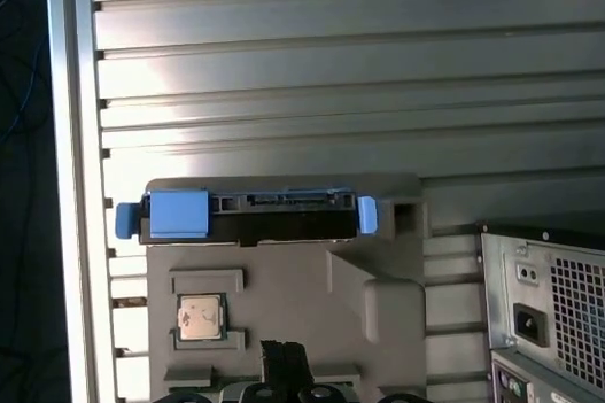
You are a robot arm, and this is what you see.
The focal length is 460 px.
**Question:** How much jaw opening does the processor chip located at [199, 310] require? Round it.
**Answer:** Somewhere near 3 cm.

